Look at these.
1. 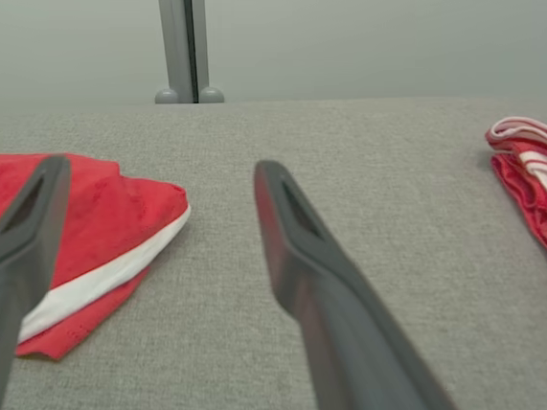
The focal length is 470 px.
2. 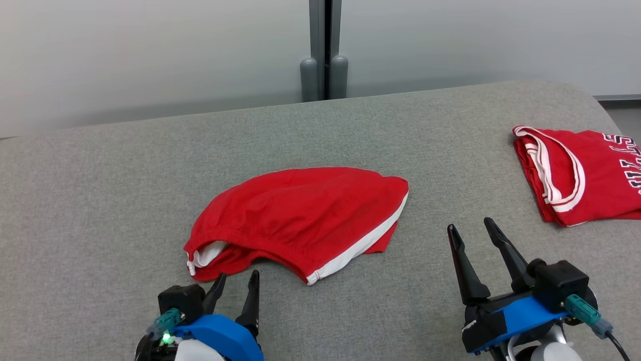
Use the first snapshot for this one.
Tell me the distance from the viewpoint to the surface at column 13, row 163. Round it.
24 centimetres
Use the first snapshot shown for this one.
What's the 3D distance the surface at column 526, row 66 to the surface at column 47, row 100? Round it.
72 centimetres
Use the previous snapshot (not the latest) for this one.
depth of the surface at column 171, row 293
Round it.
24 centimetres
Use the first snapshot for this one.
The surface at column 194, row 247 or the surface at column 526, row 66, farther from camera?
The surface at column 526, row 66
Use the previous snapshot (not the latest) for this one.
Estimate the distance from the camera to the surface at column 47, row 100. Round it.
71 centimetres
